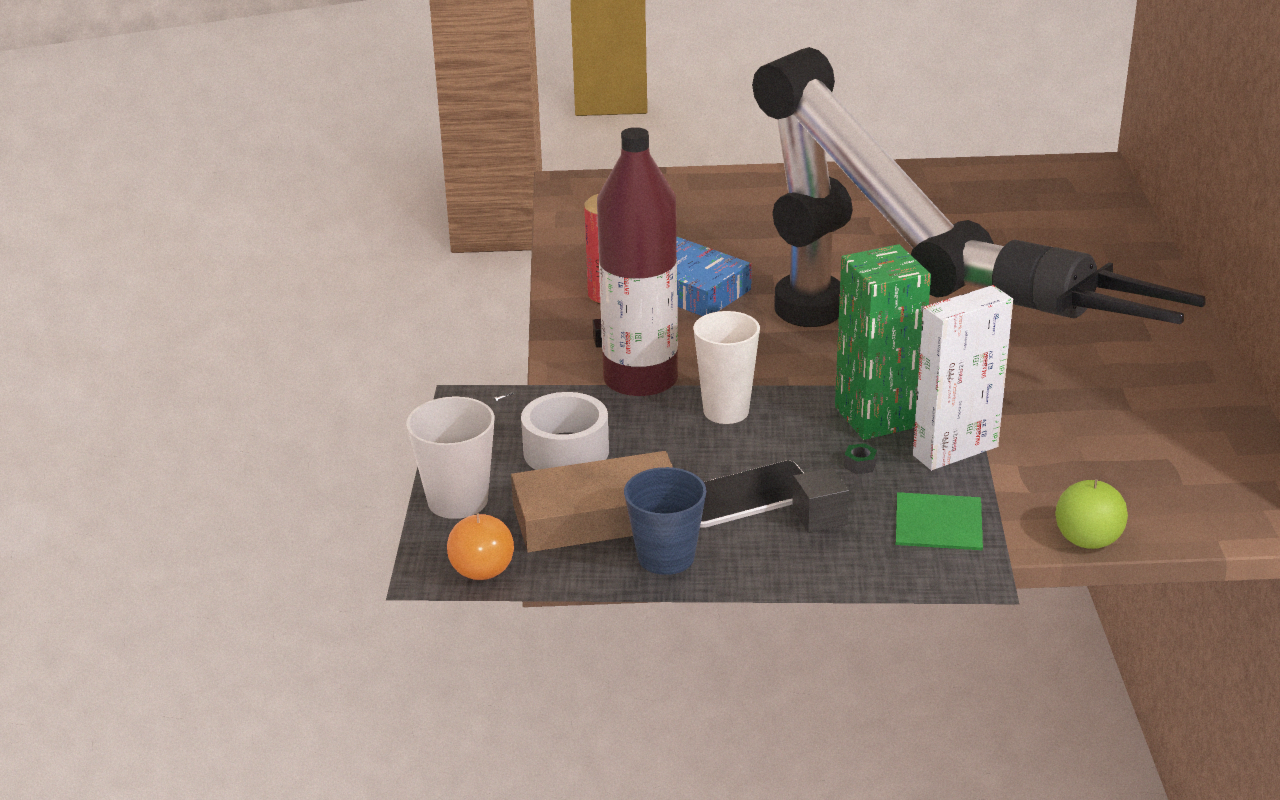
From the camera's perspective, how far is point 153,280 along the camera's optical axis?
3848mm

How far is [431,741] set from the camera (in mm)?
2673

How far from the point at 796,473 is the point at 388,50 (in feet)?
10.37

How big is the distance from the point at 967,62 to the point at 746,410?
9.400 feet

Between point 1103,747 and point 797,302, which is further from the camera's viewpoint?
point 1103,747

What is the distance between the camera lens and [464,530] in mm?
1837

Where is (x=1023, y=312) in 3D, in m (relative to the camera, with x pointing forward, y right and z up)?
(2.290, 0.473, 0.108)

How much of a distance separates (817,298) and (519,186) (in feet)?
5.50

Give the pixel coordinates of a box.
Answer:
(880, 339)

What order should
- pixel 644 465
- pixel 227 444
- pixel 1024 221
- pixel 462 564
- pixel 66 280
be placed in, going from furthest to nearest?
pixel 66 280, pixel 227 444, pixel 1024 221, pixel 644 465, pixel 462 564

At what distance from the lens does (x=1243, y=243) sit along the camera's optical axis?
2.17 meters

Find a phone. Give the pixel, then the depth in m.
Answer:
(749, 493), 1.966 m

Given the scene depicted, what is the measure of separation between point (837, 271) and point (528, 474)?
0.62 m

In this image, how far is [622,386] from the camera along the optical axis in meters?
2.15

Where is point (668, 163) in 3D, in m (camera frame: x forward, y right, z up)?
(4.268, 0.066, 0.544)

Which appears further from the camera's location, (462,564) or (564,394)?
(564,394)

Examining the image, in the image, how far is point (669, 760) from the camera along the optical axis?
103.55 inches

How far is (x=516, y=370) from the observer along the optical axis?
3521 millimetres

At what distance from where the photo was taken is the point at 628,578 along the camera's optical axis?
186.2 centimetres
